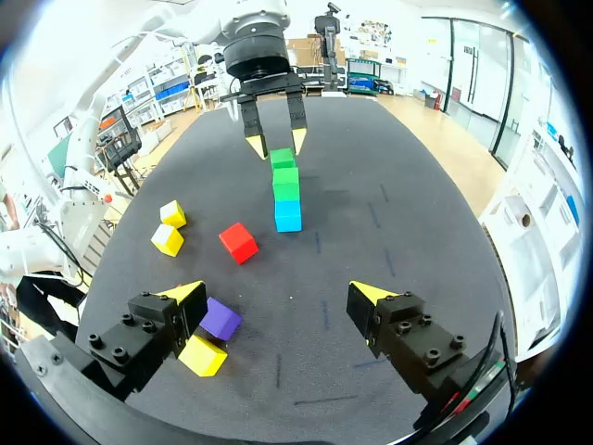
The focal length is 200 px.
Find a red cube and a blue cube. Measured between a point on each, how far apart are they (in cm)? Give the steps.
Red cube: at (237, 240), depth ≈ 21.0 cm
Blue cube: at (289, 222), depth ≈ 23.3 cm
Difference across the image ≈ 6.1 cm
Depth difference = 23.3 - 21.0 = 2.3 cm
Distance = √(difference across the image² + depth difference²) = √(6.1² + 2.3²) = 6.5 cm
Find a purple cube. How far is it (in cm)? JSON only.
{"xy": [220, 322], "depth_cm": 15.0}
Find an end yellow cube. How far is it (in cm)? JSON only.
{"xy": [171, 212], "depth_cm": 25.1}
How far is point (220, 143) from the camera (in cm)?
44.2
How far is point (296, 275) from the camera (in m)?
0.206
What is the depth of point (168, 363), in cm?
14.1
